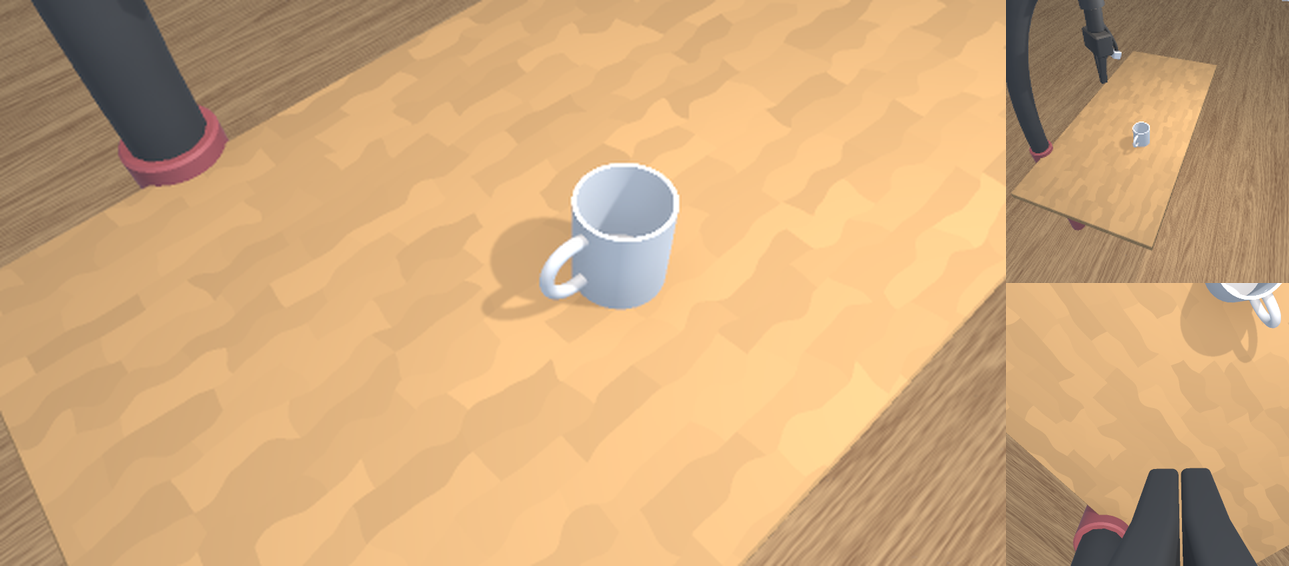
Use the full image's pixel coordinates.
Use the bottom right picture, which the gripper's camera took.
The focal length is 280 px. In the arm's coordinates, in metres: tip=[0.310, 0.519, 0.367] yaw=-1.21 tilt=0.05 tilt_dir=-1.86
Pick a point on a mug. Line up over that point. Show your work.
Mug: at (1247, 288)
Spot straight below the gripper: (1167, 358)
Offset right in the picture ~ 0.093 m
Offset up in the picture ~ 0.076 m
Picture right, in the arm's axes = (cos(yaw), sin(yaw)) = (cos(-1.21), sin(-1.21)) = (0.353, -0.936)
Picture up, in the arm's axes = (-sin(yaw), cos(yaw)) = (0.936, 0.353)
Move = offset right * picture right + offset up * picture up = 0.093 * (0.353, -0.936) + 0.076 * (0.936, 0.353) = (0.104, -0.060) m
New position = tip + move = (0.310, 0.519) + (0.104, -0.060) = (0.414, 0.459) m
Length of the move = sqrt(0.104**2 + (-0.060)**2) = 0.120 m
Lined up to begin with (within 0.02 m)? 0.120 >= 0.02, so no
